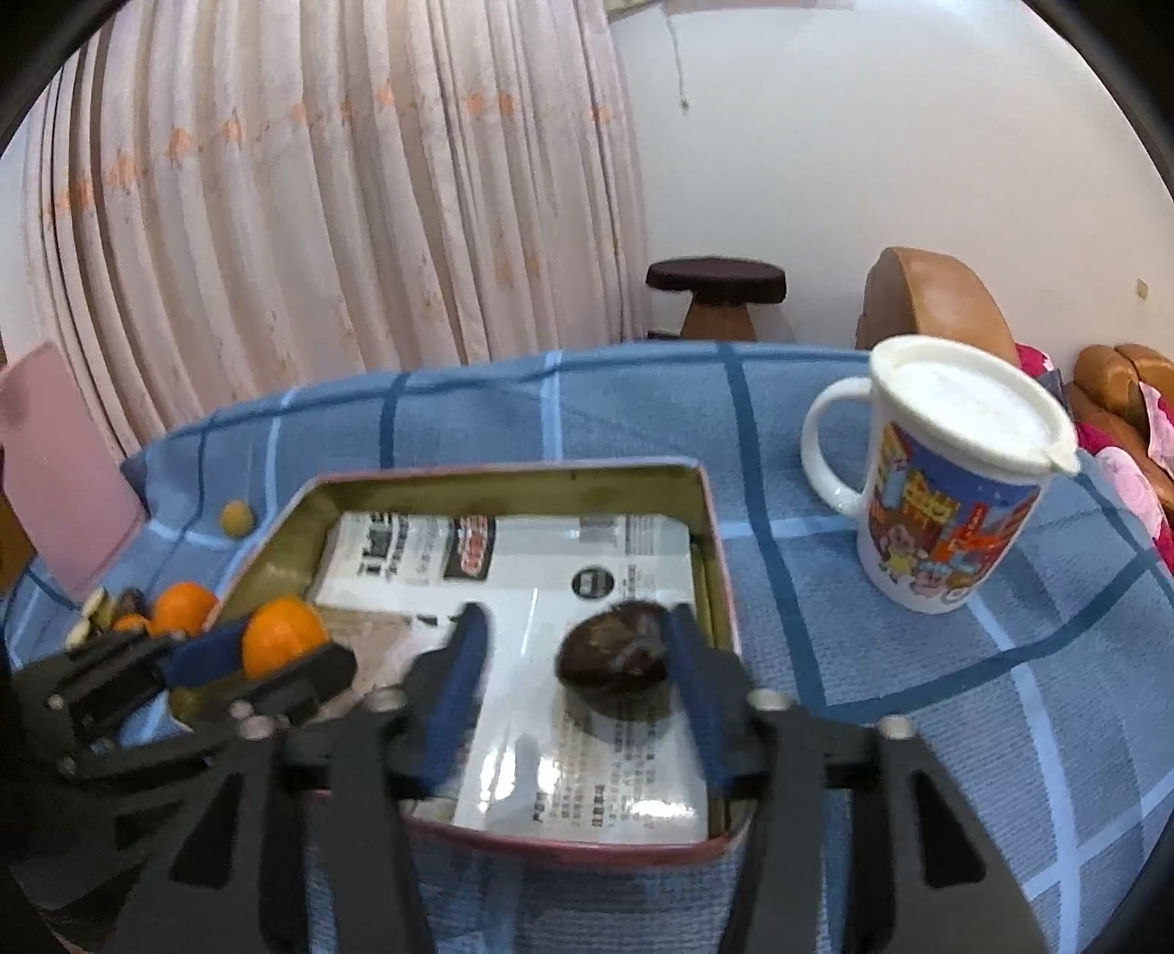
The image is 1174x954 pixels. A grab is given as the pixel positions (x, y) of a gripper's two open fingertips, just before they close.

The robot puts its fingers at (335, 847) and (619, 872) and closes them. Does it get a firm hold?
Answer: No

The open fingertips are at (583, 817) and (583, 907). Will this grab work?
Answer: Yes

